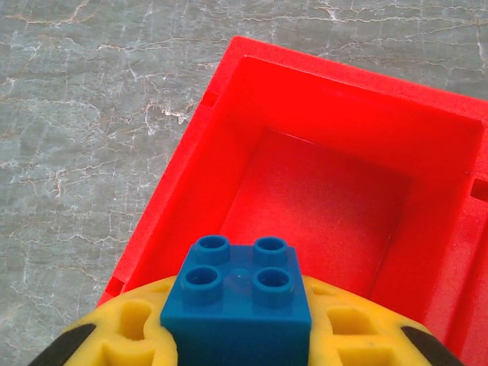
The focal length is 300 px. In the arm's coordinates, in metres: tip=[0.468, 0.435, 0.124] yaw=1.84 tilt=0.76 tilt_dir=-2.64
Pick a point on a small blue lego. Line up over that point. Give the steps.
Small blue lego: at (236, 310)
Where the gripper would land: (280, 280)
Gap right in the picture ≈ 0.004 m
Gap up in the picture ≈ -0.001 m
Picture right, in the arm's axes = (cos(yaw), sin(yaw)) = (cos(1.84), sin(1.84)) = (-0.266, 0.964)
Picture up, in the arm's axes = (-sin(yaw), cos(yaw)) = (-0.964, -0.266)
Move = gap right × picture right + gap up × picture up = 0.004 × (-0.266, 0.964) + (-0.001) × (-0.964, -0.266) = (0.000, 0.004) m
New position = tip + move = (0.468, 0.435) + (0.000, 0.004) = (0.468, 0.439) m
Length of the move = √(0.000² + 0.004²) = 0.004 m
Lined up before the move (within 0.02 m)? 0.004 < 0.02, so yes
